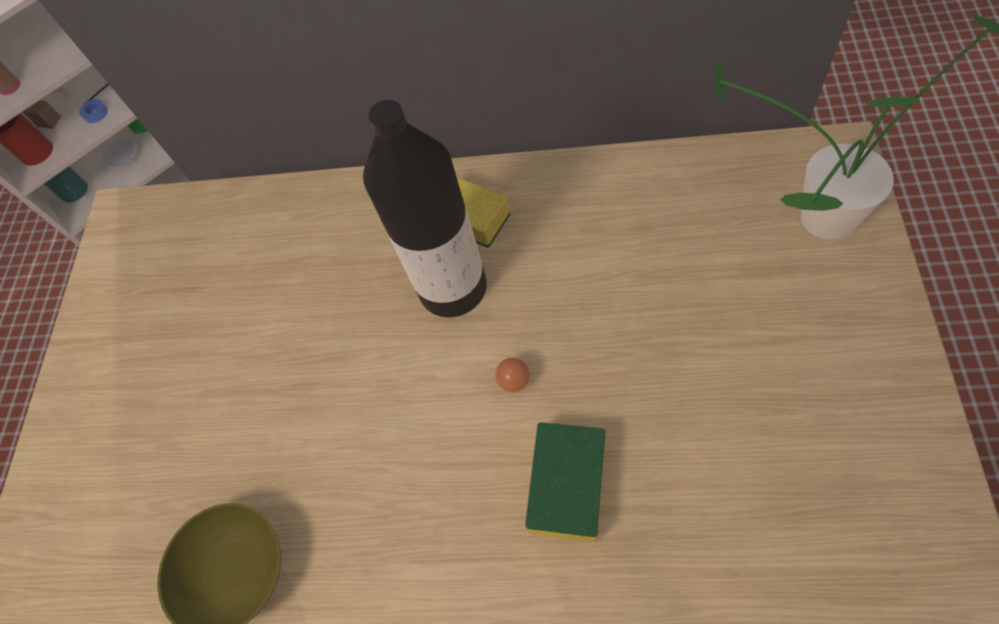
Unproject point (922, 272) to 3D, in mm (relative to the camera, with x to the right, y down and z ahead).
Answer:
(998, -93, 1659)

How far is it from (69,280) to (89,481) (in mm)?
300

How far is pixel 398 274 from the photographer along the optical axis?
902 millimetres

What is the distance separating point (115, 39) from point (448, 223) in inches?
26.35

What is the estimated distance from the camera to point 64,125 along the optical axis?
5.705ft

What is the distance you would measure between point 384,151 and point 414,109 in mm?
555

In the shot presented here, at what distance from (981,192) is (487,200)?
147.9 centimetres

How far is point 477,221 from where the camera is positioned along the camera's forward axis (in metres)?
0.876

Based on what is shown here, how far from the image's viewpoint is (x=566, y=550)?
0.724 m

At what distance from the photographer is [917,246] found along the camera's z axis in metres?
1.691

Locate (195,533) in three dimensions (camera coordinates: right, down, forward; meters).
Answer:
(-0.328, 0.239, 0.759)

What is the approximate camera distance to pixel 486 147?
1234 millimetres

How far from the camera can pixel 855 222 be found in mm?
804

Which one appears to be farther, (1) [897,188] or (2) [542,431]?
(1) [897,188]

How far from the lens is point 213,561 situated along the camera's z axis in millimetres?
761

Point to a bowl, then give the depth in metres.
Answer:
(219,567), 0.758 metres

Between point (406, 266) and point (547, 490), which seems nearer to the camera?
point (547, 490)

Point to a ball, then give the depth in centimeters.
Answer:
(512,374), 77.8 centimeters
